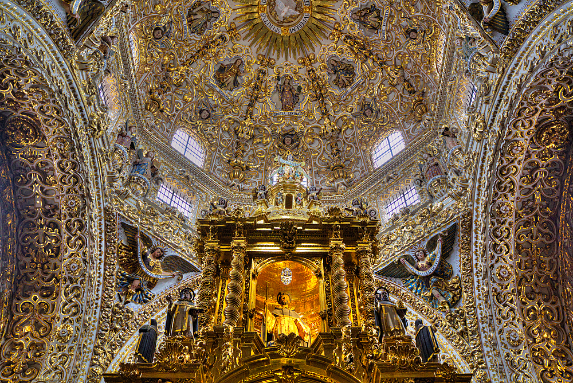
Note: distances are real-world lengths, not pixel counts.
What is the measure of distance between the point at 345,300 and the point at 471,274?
5.83m

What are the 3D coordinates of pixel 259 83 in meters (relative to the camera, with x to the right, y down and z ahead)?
(-1.49, -6.01, 24.77)

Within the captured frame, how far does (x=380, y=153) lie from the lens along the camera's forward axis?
74.2 feet

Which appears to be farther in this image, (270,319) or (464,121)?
(464,121)

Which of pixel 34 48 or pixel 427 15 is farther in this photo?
pixel 427 15

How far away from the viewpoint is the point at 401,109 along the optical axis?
2222 centimetres

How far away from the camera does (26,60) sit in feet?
39.8

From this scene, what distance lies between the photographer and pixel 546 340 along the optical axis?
12898 millimetres

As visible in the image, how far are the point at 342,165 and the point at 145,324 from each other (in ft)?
42.5

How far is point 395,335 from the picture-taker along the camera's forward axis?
9.85 meters

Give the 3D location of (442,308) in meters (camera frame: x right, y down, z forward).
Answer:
(5.28, 3.96, 14.98)

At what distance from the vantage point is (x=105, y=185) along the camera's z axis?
15.0 m

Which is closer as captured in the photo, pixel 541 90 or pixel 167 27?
pixel 541 90

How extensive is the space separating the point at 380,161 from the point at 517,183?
8.86 metres

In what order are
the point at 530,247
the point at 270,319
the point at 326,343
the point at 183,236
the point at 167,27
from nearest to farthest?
1. the point at 326,343
2. the point at 270,319
3. the point at 530,247
4. the point at 183,236
5. the point at 167,27

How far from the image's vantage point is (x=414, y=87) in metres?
21.7

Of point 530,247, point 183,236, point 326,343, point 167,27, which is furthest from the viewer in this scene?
point 167,27

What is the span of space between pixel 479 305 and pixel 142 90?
1642cm

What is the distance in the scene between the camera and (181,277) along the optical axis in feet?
54.1

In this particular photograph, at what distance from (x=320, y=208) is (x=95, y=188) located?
7648mm

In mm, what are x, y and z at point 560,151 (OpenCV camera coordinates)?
(8251, -1216, 13328)

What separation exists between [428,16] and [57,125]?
15755 millimetres

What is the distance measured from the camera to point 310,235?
1322 centimetres
